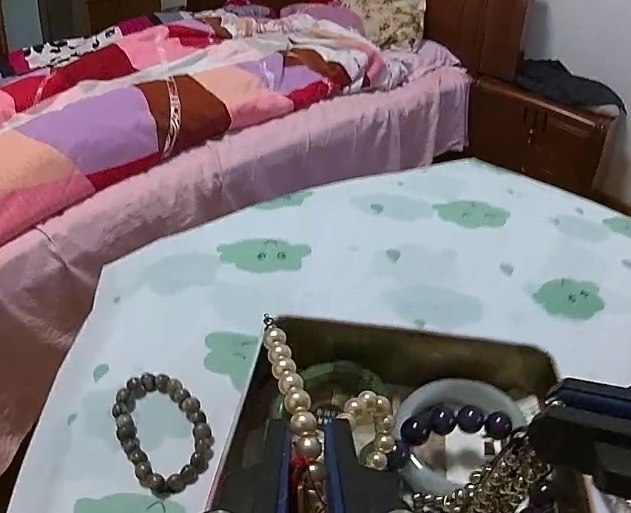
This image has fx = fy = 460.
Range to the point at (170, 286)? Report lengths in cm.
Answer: around 30.4 centimeters
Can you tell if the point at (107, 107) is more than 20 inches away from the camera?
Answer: yep
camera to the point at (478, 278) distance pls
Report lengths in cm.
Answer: around 32.6 centimeters
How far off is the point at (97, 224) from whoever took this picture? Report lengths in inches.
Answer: around 28.0 inches
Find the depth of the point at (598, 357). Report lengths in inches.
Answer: around 10.4 inches
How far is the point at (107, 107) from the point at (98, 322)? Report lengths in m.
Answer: around 0.660 meters
